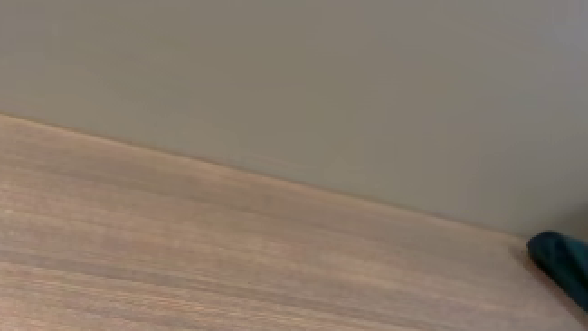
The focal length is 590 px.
(1) Figure out whether point (x=129, y=292) or point (x=451, y=9) is nearer the camera.
(1) point (x=129, y=292)
(2) point (x=451, y=9)
Solution: 1
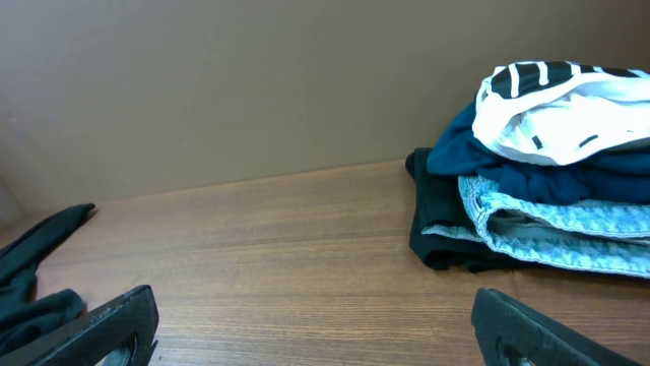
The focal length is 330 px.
(2) Figure out whether point (x=543, y=140) or point (x=255, y=67) is nearer the camera.
(1) point (x=543, y=140)
(2) point (x=255, y=67)
Solution: 1
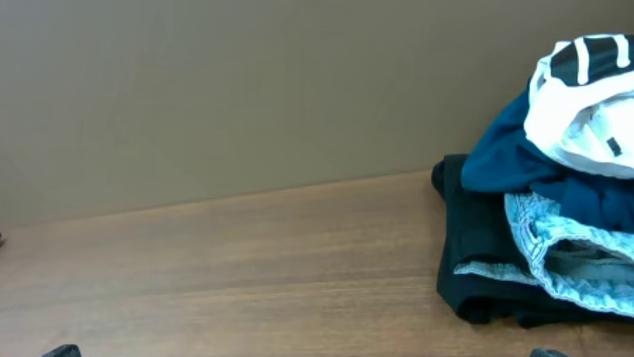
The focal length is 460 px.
(3) Figure out whether point (x=190, y=332) or point (x=235, y=91) is nearer the camera.
(1) point (x=235, y=91)
(2) point (x=190, y=332)
Solution: 2
